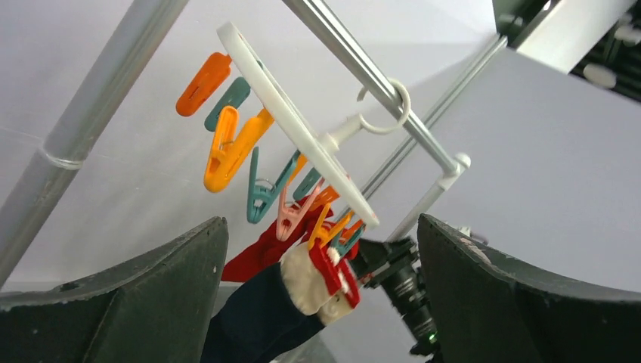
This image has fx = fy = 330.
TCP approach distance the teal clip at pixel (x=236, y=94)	0.156m.
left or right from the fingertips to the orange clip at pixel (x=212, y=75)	Left.
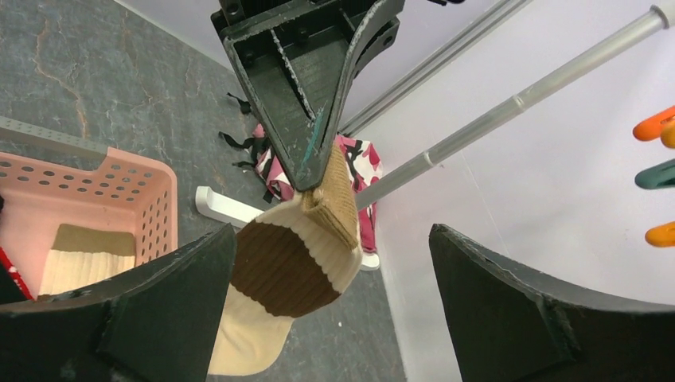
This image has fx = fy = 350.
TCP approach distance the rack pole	0.231m.
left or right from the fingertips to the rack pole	Right.
